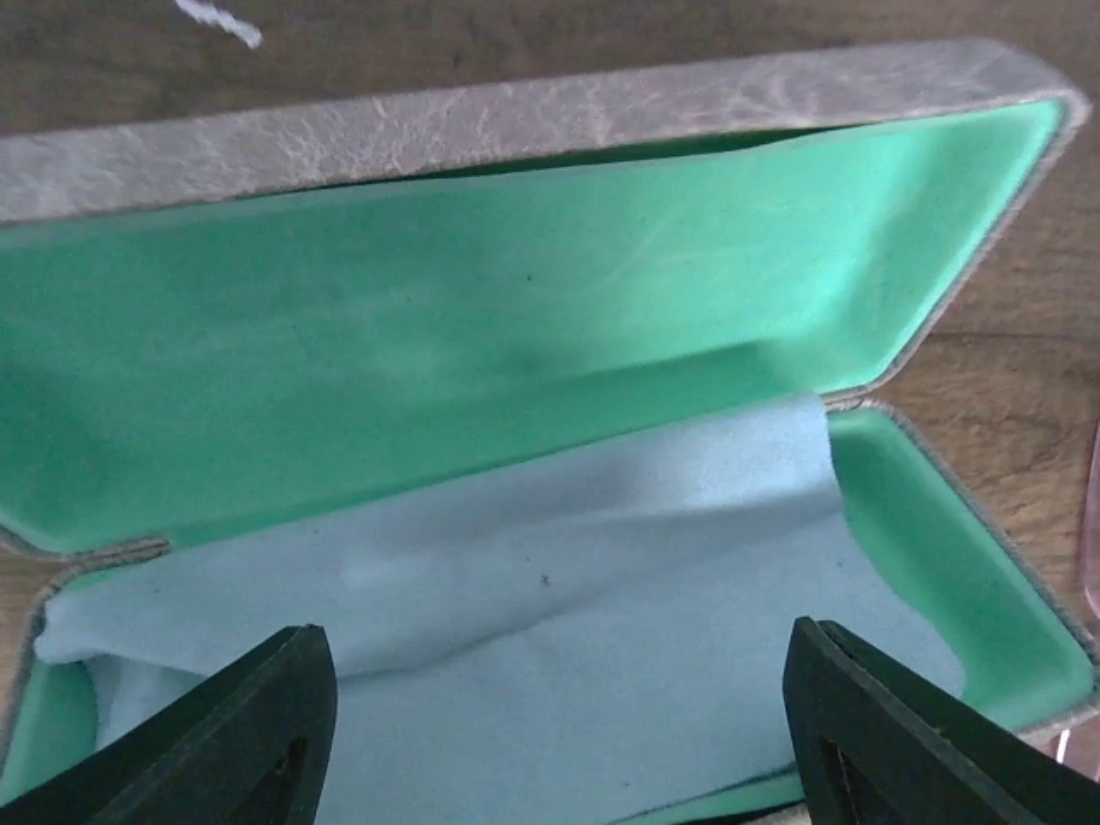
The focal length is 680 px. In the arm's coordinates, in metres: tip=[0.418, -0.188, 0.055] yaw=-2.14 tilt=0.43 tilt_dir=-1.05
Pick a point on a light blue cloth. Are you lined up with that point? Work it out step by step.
Light blue cloth: at (559, 628)
Where the gripper would land: (534, 611)
Offset right in the picture ~ 0.004 m
Offset up in the picture ~ -0.003 m
Picture right, in the arm's axes = (cos(yaw), sin(yaw)) = (cos(-2.14), sin(-2.14)) = (-0.539, -0.842)
Picture up, in the arm's axes = (-sin(yaw), cos(yaw)) = (0.842, -0.539)
Move = offset right * picture right + offset up * picture up = 0.004 * (-0.539, -0.842) + (-0.003) * (0.842, -0.539) = (-0.005, -0.002) m
Goal = tip + move = (0.418, -0.188) + (-0.005, -0.002) = (0.413, -0.190) m
Length of the move = sqrt((-0.005)**2 + (-0.002)**2) = 0.005 m
Lined up (within 0.02 m)? 0.005 < 0.02, so yes
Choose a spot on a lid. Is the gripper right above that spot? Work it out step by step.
Lid: at (238, 365)
Where the gripper would land: (534, 611)
Offset right in the picture ~ -0.048 m
Offset up in the picture ~ 0.043 m
Picture right, in the arm's axes = (cos(yaw), sin(yaw)) = (cos(-2.14), sin(-2.14)) = (-0.539, -0.842)
Picture up, in the arm's axes = (-sin(yaw), cos(yaw)) = (0.842, -0.539)
Move = offset right * picture right + offset up * picture up = -0.048 * (-0.539, -0.842) + 0.043 * (0.842, -0.539) = (0.062, 0.017) m
Goal = tip + move = (0.418, -0.188) + (0.062, 0.017) = (0.480, -0.171) m
Length of the move = sqrt(0.062**2 + 0.017**2) = 0.064 m
Lined up (within 0.02 m)? 0.064 >= 0.02, so no
